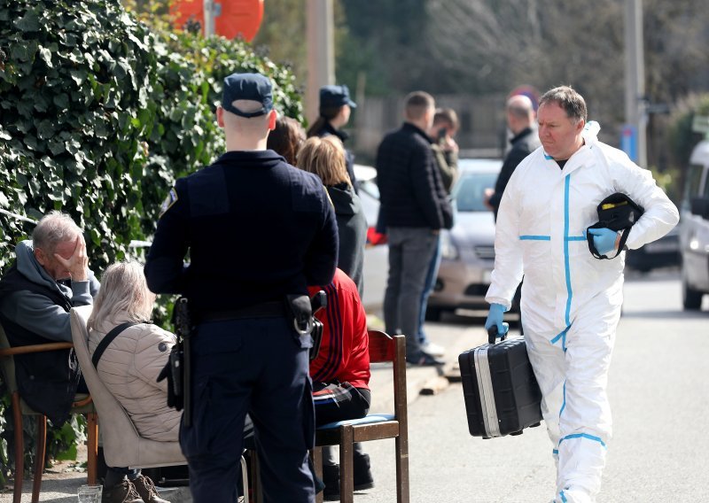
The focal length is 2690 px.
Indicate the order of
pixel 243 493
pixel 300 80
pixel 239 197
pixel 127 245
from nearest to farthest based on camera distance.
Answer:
pixel 239 197 → pixel 243 493 → pixel 127 245 → pixel 300 80

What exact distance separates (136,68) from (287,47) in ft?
200

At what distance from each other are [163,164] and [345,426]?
463cm

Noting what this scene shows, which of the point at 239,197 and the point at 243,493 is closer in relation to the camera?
the point at 239,197

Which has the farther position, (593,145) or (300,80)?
(300,80)

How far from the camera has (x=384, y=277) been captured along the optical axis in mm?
25875

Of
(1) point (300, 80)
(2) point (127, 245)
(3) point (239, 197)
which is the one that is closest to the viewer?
(3) point (239, 197)

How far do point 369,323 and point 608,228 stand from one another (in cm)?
1570

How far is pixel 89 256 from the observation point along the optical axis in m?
13.9

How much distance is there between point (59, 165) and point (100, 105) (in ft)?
2.23

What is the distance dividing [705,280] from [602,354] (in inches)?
762

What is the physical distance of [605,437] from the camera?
11.3 m

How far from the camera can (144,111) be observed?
14492 mm

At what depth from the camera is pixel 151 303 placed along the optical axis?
456 inches

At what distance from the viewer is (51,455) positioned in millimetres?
13719

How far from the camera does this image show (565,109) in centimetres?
1161

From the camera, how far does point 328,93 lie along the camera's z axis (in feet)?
57.0

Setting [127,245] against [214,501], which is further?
[127,245]

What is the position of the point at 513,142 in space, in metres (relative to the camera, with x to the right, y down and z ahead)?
(1.20, -0.83, 20.31)

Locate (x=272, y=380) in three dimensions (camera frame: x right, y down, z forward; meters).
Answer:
(-0.27, 0.42, 8.73)

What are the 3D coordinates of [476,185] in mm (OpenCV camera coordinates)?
(1357, -735, 29906)

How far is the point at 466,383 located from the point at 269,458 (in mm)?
2759

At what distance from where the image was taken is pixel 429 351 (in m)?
21.1
